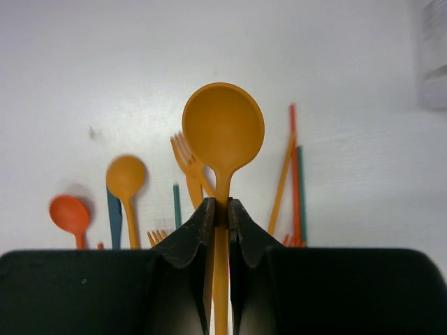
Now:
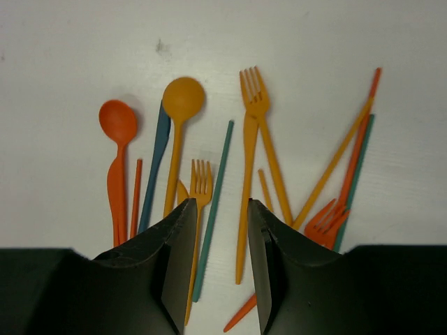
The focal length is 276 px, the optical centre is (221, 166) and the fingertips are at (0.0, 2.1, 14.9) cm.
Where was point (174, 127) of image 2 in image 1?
[124, 205]
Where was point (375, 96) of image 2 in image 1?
[297, 129]
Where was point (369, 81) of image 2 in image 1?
[287, 117]
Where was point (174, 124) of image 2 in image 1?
[123, 202]
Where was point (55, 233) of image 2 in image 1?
out of view
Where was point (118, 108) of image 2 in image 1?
[64, 202]
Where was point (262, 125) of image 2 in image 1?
[204, 182]
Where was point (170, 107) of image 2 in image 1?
[115, 187]
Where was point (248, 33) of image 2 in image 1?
[168, 101]
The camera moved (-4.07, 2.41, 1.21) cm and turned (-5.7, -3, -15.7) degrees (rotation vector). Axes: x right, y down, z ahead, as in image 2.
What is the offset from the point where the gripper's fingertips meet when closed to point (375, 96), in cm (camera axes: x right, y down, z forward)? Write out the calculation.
In image 1: (297, 129)
Lens distortion: small
With the camera's turn undone = (297, 129) rotated by (5.7, 3, 15.7) degrees = (325, 125)
Disparity in x = 325 - 375 = -50 px
Pixels from centre = 325 - 221 = 104 px
Depth = (focal length * move right - pixels from centre * move ahead) / disparity = (276 * (-4.07) - 104 * 1.21) / (-50) = (-1123.32 - 125.84) / (-50) = -1249.16 / (-50) = 25.0 cm
Right of the camera ≈ 14.1 cm
Down from the camera ≈ -6.4 cm
Offset = (right, down, depth) - fingertips = (14.1, -6.4, 25.0) - (0.0, 2.1, 14.9) = (14.1, -8.5, 10.1) cm
Between the fingers? no
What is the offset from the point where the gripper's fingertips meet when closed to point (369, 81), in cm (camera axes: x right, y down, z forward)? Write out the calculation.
In image 1: (287, 117)
Lens distortion: small
With the camera's turn undone = (287, 117) rotated by (5.7, 3, 15.7) degrees = (319, 110)
Disparity in x = 319 - 369 = -50 px
Pixels from centre = 319 - 221 = 98 px
Depth = (focal length * move right - pixels from centre * move ahead) / disparity = (276 * (-4.07) - 98 * 1.21) / (-50) = (-1123.32 - 118.58) / (-50) = -1241.9 / (-50) = 24.8 cm
Right of the camera ≈ 13.5 cm
Down from the camera ≈ -7.7 cm
Offset = (right, down, depth) - fingertips = (13.5, -7.7, 24.8) - (0.0, 2.1, 14.9) = (13.5, -9.8, 9.9) cm
Between the fingers? no
